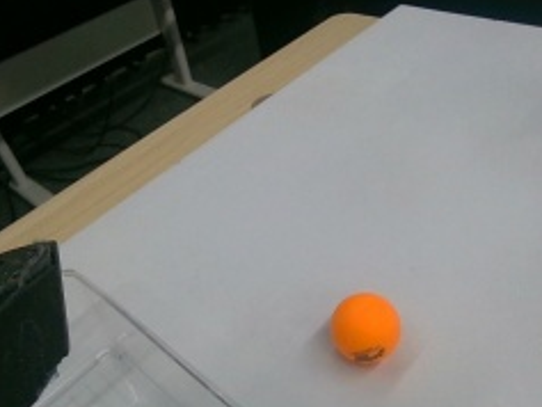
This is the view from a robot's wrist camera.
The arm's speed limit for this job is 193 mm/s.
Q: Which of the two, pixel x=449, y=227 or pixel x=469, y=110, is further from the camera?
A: Pixel x=469, y=110.
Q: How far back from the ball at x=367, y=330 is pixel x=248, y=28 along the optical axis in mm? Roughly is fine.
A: 2340 mm.
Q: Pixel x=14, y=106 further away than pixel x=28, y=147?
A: No.
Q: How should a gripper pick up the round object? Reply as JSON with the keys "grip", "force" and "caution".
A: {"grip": "close on opposite sides around its middle", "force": "light", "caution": "it can roll away if nudged"}
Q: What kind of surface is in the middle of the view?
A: A white sheet on a wooden table
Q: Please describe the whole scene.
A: An orange ball with a dark printed mark rests on a white sheet covering a table with a light wood edge. A clear plastic container and a dark gripper part show at the lower left. Behind the table are pale metal legs and some cables on a dark floor.
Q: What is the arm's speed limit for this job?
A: The arm's speed limit is 193 mm/s.
